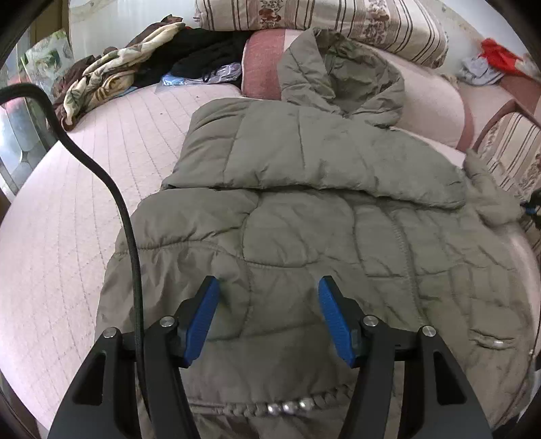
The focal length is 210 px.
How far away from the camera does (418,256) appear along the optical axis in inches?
6.57

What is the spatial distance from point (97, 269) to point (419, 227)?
13.90 inches

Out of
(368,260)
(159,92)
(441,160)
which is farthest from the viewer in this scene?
(159,92)

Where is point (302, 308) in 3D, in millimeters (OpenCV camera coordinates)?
(20, 54, 117)

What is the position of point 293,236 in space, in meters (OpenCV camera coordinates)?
(0.017, 0.013, 0.153)

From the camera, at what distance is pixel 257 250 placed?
0.139 m

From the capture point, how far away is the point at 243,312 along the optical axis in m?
0.115

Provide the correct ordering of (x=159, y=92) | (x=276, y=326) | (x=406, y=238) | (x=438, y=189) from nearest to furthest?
(x=276, y=326) → (x=406, y=238) → (x=438, y=189) → (x=159, y=92)

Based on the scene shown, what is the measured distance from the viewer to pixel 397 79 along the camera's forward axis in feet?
1.062

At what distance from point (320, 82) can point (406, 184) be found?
0.784 feet

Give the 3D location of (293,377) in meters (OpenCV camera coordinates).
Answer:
(0.013, 0.088, 0.092)

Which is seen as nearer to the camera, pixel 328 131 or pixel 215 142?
pixel 215 142

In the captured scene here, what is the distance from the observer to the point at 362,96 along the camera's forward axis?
383 mm

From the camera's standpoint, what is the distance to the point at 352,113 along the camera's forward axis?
0.347m

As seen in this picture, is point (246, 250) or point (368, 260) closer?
point (246, 250)

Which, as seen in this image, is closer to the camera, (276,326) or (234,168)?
(276,326)

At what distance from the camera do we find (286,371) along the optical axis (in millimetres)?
94

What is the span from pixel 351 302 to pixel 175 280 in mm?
103

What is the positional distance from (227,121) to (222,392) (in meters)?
0.264

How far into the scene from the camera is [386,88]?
34.4 centimetres

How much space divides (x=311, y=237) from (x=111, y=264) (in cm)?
14.8

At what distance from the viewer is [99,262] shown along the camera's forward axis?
16.0 cm

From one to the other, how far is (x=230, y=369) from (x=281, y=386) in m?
0.031
